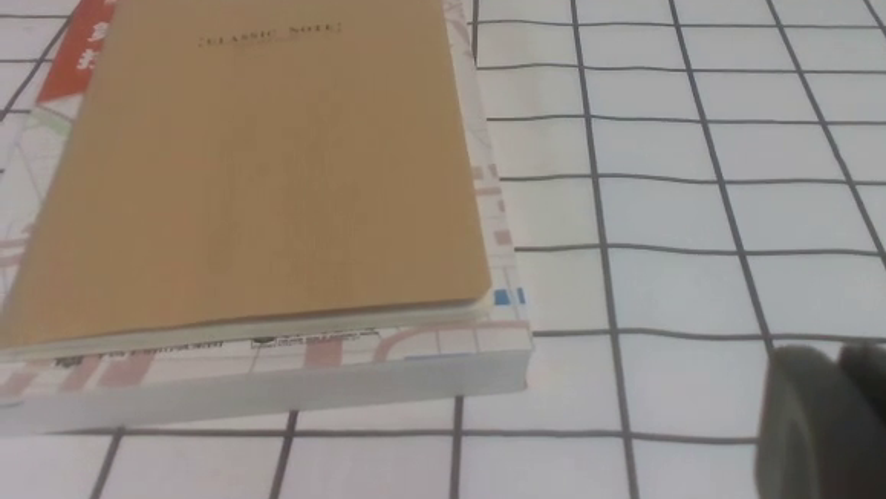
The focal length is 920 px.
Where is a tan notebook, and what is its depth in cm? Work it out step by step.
Location: (260, 150)
Endpoints: (55, 175), (462, 138)
Apparent size = √((462 − 55)² + (175 − 138)²) = 409 px
True size ≈ 13.9 cm
Distance from the camera = focal length × true size ÷ apparent size = 920 × 13.9 ÷ 409 = 31.3 cm
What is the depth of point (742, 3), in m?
0.455
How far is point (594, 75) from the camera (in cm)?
40.7
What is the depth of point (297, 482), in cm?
25.3
